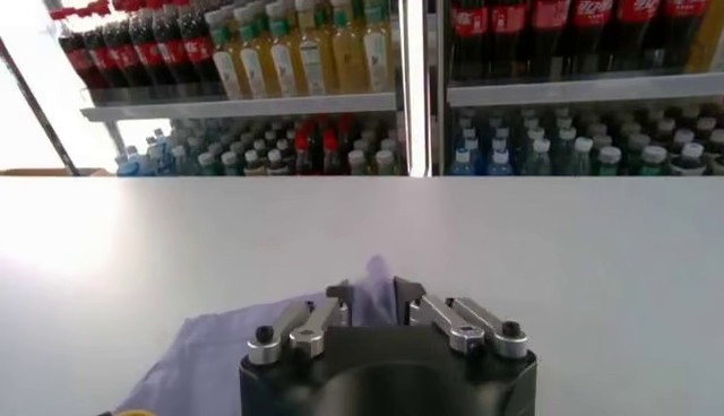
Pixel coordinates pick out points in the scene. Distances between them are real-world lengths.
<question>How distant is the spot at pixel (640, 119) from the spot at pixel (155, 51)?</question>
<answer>106.9 cm</answer>
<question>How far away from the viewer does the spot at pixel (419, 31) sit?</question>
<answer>63.6 cm</answer>
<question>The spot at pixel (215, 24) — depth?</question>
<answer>80.4 cm</answer>
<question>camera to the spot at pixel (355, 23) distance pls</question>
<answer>76.2 cm</answer>
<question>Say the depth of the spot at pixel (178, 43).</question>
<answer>83.1 cm</answer>
